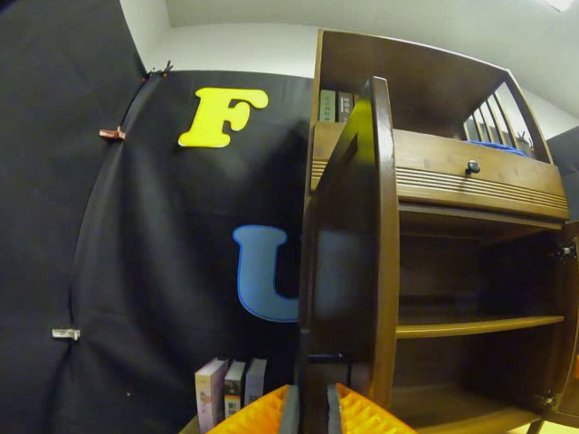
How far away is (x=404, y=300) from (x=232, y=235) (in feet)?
1.786

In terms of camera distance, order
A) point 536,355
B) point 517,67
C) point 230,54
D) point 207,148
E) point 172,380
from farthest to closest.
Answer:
point 517,67 > point 230,54 > point 207,148 > point 172,380 > point 536,355

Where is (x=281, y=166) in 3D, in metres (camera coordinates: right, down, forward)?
(-0.027, -0.188, 0.939)

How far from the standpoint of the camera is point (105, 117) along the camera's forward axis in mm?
759

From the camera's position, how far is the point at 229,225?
850 mm

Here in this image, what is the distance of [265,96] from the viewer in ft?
3.376

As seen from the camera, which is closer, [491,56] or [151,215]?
[151,215]

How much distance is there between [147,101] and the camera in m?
0.936

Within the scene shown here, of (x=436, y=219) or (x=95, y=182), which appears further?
(x=95, y=182)

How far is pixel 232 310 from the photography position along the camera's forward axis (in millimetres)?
777

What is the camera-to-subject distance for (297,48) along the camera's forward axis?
1.245m

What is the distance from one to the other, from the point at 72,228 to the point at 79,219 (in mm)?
41

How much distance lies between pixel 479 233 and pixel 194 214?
0.795 metres

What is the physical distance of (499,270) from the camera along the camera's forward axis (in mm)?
640

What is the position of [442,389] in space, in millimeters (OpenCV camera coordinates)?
(473, 600, 654)

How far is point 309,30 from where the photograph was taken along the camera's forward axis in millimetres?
1337

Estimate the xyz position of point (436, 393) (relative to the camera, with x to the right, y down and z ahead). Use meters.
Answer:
(0.435, 0.593, 0.628)

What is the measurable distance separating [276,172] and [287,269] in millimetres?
357

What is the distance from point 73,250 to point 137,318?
0.957ft

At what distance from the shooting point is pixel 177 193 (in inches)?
33.51

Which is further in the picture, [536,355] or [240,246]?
[240,246]

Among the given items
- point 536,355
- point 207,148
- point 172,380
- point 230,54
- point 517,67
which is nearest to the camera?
point 536,355

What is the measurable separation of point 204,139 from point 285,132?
0.279 meters
